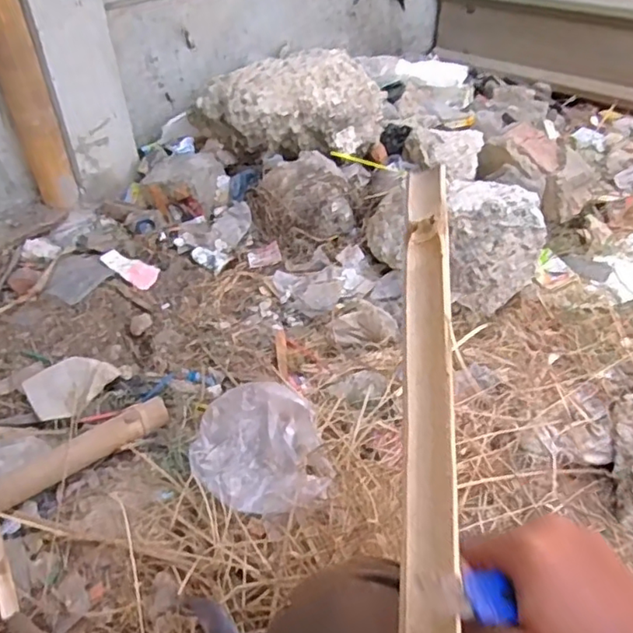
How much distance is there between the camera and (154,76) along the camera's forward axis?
4.817ft

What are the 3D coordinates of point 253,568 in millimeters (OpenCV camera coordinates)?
(-82, 328, 757)

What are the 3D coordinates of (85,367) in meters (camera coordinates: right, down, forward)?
(-0.398, 0.088, 0.997)

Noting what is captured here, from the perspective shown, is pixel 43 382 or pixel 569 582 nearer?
pixel 569 582

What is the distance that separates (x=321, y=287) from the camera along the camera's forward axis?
3.997 ft

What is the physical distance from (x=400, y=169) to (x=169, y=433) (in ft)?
2.763

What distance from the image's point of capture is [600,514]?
0.877 m

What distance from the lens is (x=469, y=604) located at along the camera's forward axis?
0.880 feet

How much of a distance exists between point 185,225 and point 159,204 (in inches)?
3.96

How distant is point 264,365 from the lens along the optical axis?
1.066 metres

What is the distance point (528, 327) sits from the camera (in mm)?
1153

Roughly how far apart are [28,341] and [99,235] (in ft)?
1.081

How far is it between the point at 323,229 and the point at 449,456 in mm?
1015

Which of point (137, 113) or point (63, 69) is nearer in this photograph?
point (63, 69)

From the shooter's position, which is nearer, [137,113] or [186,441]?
[186,441]

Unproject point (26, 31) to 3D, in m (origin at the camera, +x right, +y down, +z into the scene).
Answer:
(-0.584, -0.573, 1.165)

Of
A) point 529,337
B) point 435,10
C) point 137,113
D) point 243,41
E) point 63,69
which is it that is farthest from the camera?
point 435,10

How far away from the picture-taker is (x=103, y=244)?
1317mm

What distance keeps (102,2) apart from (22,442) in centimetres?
93.6

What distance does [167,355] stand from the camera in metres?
1.057

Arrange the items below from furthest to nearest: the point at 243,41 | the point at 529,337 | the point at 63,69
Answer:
the point at 243,41 > the point at 63,69 > the point at 529,337

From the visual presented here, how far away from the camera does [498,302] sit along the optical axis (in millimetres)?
1191

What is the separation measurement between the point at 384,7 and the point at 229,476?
1643 mm
